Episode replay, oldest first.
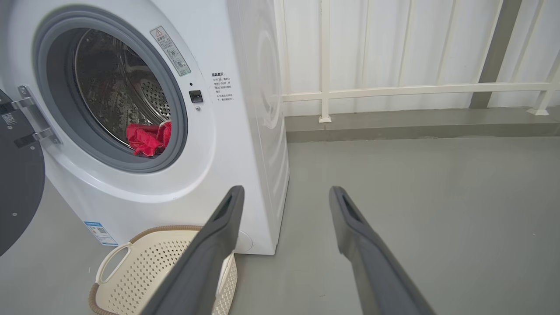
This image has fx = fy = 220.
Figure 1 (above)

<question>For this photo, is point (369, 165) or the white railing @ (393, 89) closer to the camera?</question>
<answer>point (369, 165)</answer>
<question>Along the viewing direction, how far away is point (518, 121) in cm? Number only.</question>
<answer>103.4</answer>
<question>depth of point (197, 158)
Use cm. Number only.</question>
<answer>47.3</answer>
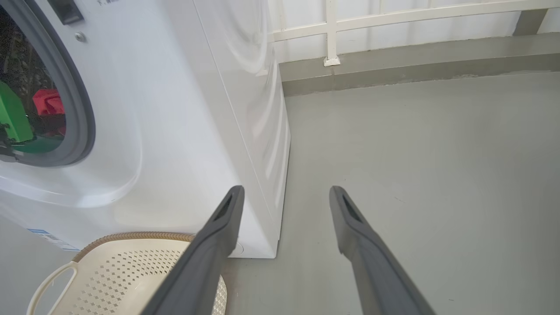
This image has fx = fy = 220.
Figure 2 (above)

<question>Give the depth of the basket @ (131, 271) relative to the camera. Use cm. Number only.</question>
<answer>46.9</answer>
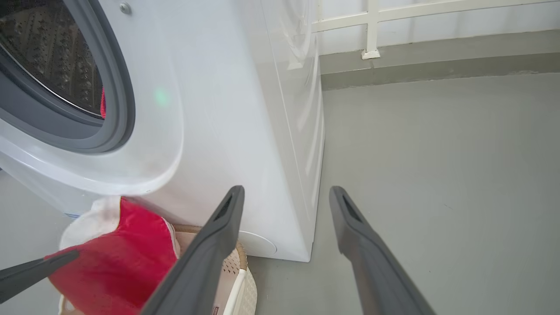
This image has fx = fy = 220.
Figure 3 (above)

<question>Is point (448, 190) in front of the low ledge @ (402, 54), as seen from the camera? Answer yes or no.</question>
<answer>Yes.</answer>
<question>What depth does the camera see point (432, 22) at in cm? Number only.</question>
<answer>91.4</answer>
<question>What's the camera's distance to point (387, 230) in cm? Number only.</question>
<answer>45.9</answer>
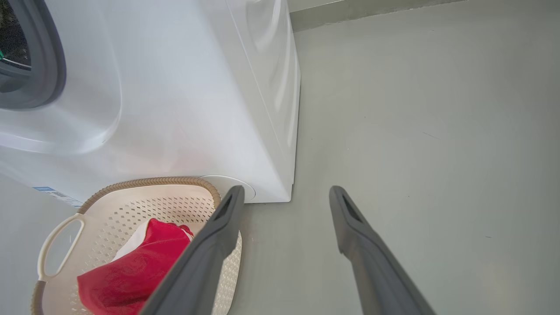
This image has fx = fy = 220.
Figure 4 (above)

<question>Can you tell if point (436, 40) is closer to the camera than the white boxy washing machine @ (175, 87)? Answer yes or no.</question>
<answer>No.</answer>
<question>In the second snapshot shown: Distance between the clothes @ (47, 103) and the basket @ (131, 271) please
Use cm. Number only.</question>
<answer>36.3</answer>
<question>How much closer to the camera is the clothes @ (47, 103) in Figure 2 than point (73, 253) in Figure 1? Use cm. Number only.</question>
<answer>39.9</answer>
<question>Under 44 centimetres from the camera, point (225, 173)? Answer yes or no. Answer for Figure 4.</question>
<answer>Yes.</answer>
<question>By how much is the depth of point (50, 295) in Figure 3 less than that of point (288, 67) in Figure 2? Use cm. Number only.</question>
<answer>56.0</answer>
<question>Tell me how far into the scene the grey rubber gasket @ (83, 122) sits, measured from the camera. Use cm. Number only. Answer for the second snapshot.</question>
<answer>25.1</answer>
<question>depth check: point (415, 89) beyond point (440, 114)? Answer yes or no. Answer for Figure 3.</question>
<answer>Yes.</answer>
